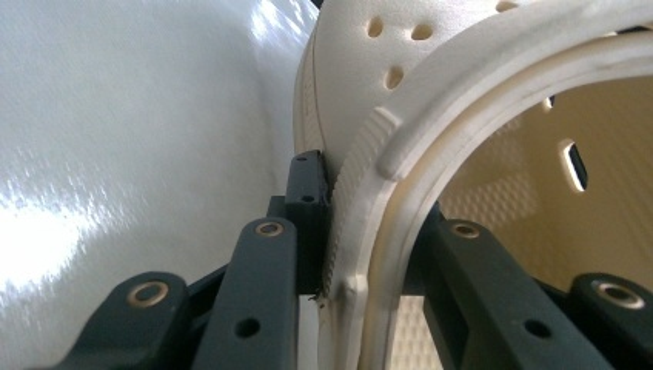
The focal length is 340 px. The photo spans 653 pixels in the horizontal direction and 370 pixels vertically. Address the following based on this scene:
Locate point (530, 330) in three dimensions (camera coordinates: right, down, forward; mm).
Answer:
(32, 23, 52)

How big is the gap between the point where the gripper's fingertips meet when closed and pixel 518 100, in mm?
55

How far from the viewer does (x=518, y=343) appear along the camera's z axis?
1.90 inches

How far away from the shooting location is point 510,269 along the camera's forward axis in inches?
2.51

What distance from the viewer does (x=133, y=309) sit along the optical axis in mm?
56

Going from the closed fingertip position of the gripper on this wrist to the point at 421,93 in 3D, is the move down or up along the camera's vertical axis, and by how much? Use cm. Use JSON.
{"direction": "up", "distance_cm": 2.1}

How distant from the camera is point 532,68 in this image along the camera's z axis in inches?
2.67

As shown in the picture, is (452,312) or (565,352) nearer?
(565,352)

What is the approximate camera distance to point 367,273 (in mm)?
78

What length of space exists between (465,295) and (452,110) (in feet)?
0.118

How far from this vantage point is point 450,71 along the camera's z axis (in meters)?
0.069

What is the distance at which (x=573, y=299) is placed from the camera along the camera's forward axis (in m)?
0.063

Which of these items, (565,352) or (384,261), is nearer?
(565,352)

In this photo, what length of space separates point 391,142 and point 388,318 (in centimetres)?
4.2

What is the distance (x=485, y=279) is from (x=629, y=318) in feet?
0.074

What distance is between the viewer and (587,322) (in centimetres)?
6.0

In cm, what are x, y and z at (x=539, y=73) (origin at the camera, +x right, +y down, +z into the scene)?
(4.4, -2.3, 6.8)

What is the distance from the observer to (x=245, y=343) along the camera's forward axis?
4.9 centimetres

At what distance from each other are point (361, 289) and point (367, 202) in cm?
2.0

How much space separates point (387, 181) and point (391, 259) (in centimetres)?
1.9

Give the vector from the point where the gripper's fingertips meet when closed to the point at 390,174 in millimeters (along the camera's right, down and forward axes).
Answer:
(4, -4, -41)

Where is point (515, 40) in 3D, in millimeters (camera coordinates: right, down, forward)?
(37, -28, 64)

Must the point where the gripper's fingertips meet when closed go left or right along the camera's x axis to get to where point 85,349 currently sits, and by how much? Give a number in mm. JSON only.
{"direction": "left", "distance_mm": 45}

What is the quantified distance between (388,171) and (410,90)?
0.019 metres

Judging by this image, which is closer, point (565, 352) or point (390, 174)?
point (565, 352)
